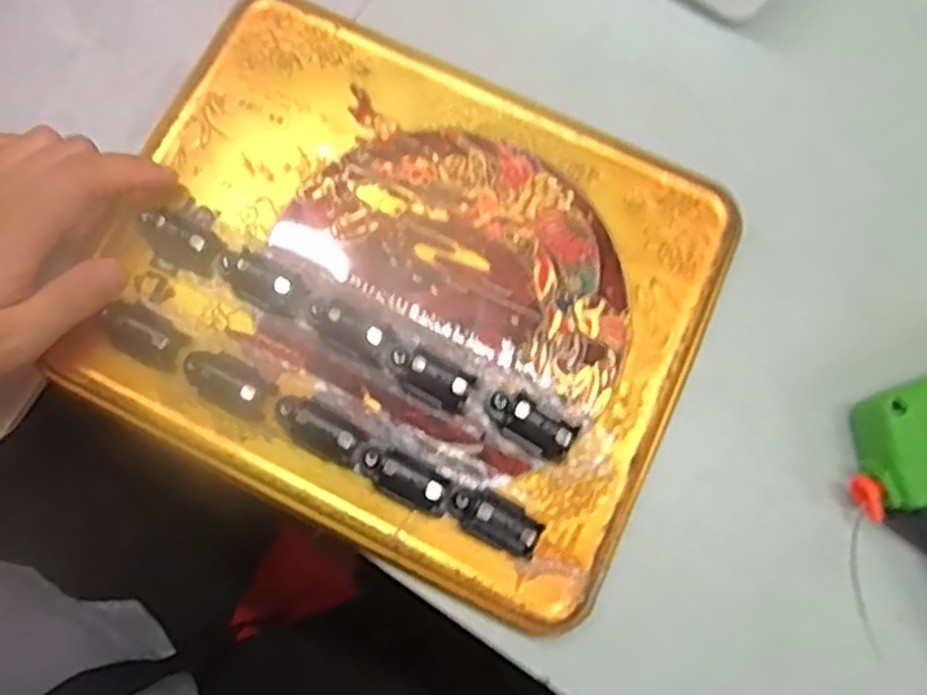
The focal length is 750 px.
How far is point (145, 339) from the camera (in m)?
0.280
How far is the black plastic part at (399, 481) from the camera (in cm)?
28.4
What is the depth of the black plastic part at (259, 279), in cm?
29.5
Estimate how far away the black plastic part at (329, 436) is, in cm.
28.1
